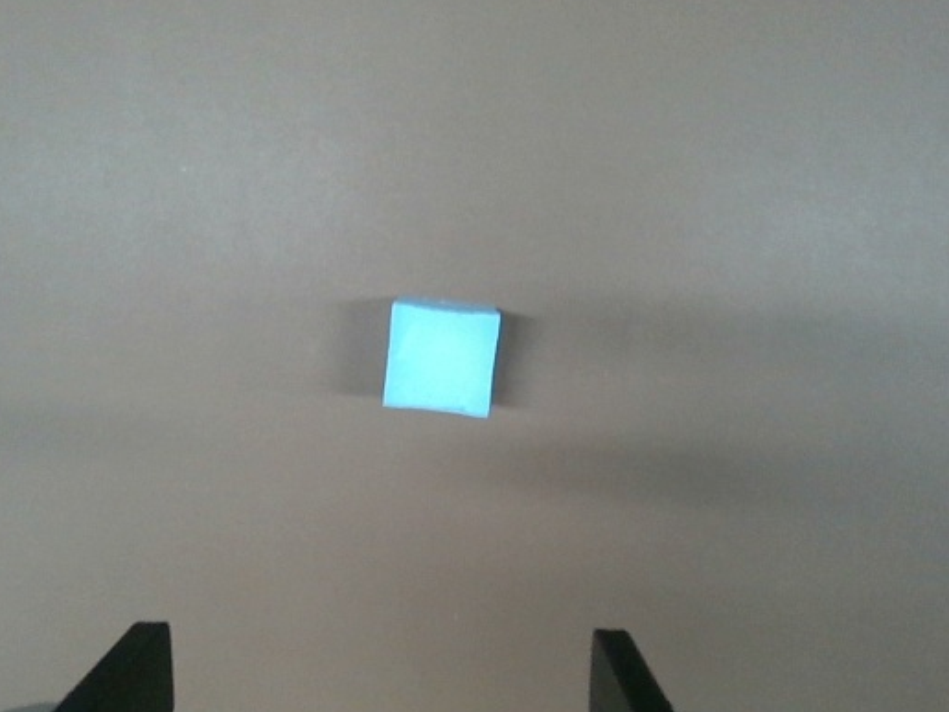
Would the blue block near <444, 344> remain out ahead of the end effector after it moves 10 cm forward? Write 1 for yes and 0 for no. 1
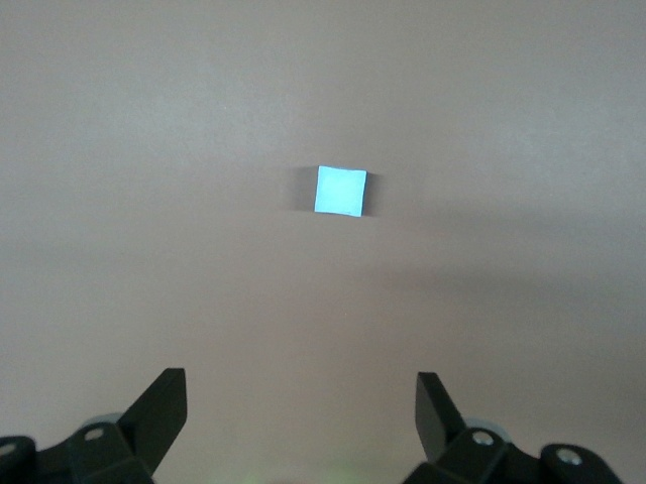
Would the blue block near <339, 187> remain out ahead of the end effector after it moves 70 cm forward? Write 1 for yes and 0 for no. 0
